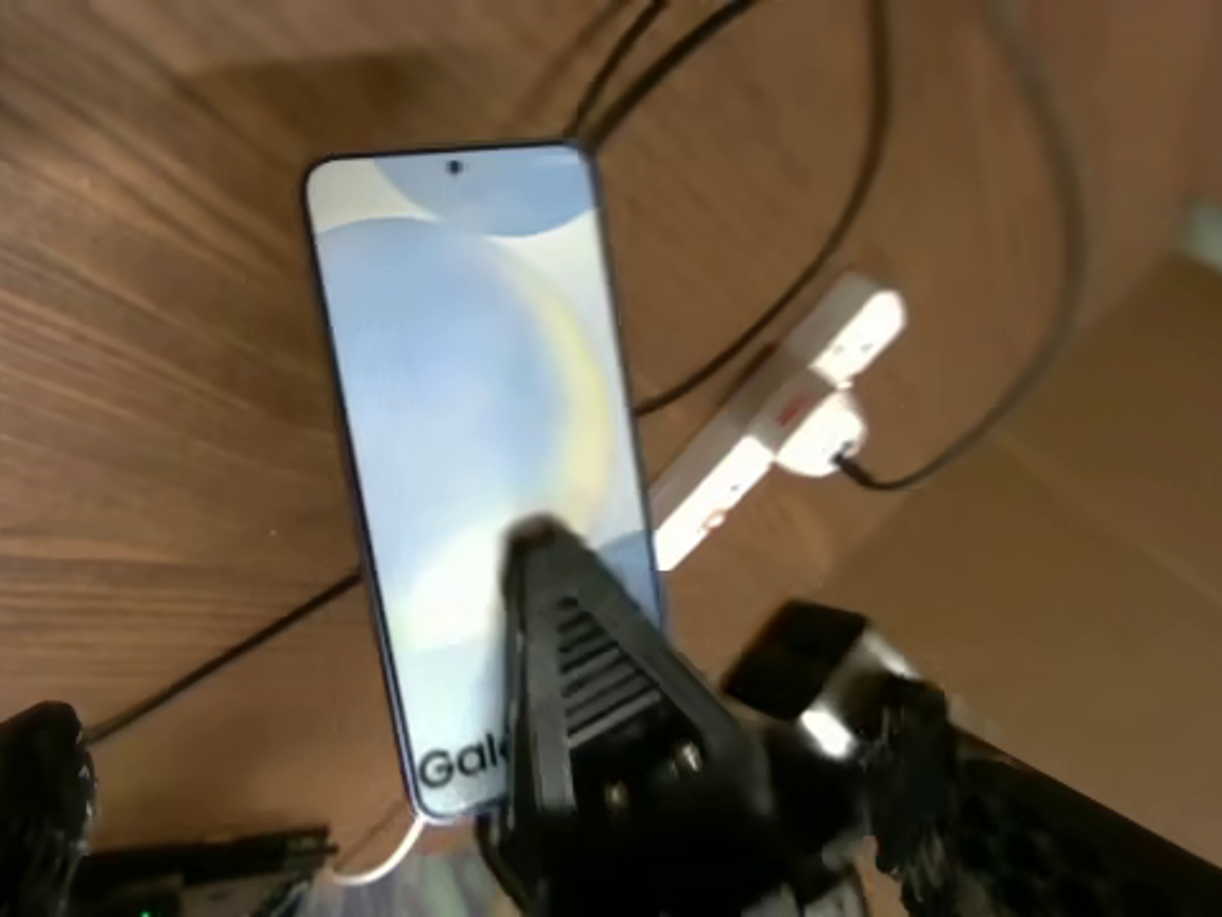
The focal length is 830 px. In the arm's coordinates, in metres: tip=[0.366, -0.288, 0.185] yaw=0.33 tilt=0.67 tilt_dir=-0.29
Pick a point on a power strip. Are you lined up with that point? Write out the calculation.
Power strip: at (787, 421)
Spot straight below the gripper: (84, 110)
Offset right in the image ≈ 0.273 m
Offset up in the image ≈ -0.210 m
Image right, in the arm's axes = (cos(yaw), sin(yaw)) = (cos(0.33), sin(0.33)) = (0.946, 0.324)
Image up, in the arm's axes = (-sin(yaw), cos(yaw)) = (-0.324, 0.946)
Move = offset right × image right + offset up × image up = 0.273 × (0.946, 0.324) + (-0.210) × (-0.324, 0.946) = (0.326, -0.110) m
New position = tip + move = (0.366, -0.288) + (0.326, -0.110) = (0.692, -0.398) m
Length of the move = √(0.326² + (-0.110)²) = 0.344 m
Lined up (within 0.02 m)? 0.344 ≥ 0.02, so no
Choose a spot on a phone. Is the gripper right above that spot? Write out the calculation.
Phone: at (454, 230)
Spot straight below the gripper: (84, 110)
Offset right in the image ≈ 0.062 m
Offset up in the image ≈ -0.013 m
Image right, in the arm's axes = (cos(yaw), sin(yaw)) = (cos(0.33), sin(0.33)) = (0.946, 0.324)
Image up, in the arm's axes = (-sin(yaw), cos(yaw)) = (-0.324, 0.946)
Move = offset right × image right + offset up × image up = 0.062 × (0.946, 0.324) + (-0.013) × (-0.324, 0.946) = (0.063, 0.008) m
New position = tip + move = (0.366, -0.288) + (0.063, 0.008) = (0.429, -0.280) m
Length of the move = √(0.063² + 0.008²) = 0.064 m
Lined up (within 0.02 m)? 0.064 ≥ 0.02, so no
